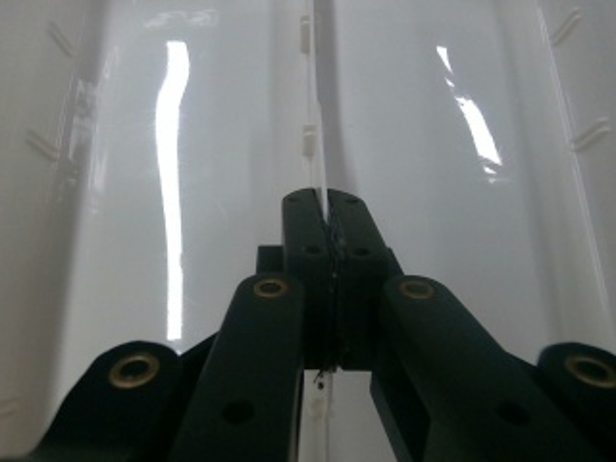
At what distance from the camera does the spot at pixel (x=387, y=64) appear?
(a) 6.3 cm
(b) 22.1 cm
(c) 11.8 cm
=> b
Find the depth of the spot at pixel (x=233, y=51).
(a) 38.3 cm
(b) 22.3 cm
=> b
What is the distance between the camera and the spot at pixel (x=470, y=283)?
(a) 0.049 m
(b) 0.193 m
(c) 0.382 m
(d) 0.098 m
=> b
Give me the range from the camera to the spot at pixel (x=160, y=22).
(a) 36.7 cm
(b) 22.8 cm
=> b
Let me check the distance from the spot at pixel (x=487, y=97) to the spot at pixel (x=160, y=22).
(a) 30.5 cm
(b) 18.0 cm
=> b
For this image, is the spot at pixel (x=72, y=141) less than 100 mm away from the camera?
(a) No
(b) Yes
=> a
